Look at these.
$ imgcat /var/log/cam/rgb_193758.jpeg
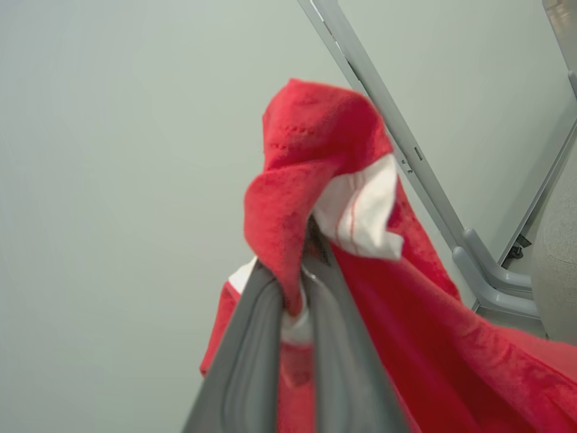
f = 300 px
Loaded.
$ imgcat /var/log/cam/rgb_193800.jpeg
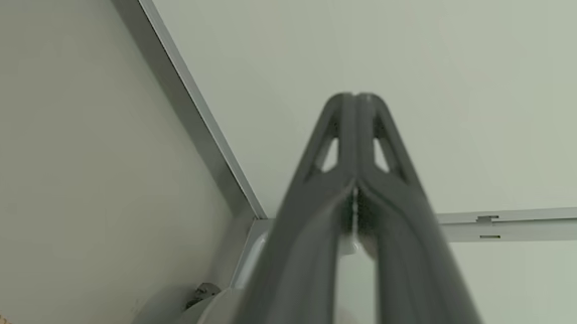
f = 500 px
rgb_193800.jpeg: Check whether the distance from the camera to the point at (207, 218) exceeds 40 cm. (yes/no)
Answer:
yes
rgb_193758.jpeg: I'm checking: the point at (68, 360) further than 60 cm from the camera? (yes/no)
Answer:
no
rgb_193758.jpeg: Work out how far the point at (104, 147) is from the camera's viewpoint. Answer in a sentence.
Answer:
The distance from the camera to the point at (104, 147) is 33.9 cm.
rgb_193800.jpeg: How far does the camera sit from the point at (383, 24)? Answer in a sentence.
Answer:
From the lens, the point at (383, 24) is about 59.5 cm away.
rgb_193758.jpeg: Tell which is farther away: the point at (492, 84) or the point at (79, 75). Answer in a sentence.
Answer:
Out of the point at (492, 84) and the point at (79, 75), the one further from the camera is the point at (492, 84).
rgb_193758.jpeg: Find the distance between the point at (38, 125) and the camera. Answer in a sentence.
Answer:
Measured from the camera, the point at (38, 125) is 31.1 cm away.
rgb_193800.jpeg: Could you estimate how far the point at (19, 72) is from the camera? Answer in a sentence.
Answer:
The depth at the point at (19, 72) is 56.4 cm.
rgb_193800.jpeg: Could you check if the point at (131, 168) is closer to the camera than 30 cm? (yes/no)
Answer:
no
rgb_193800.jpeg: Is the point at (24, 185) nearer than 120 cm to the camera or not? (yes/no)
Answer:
yes
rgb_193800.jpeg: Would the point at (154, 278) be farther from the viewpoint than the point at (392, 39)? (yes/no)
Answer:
yes
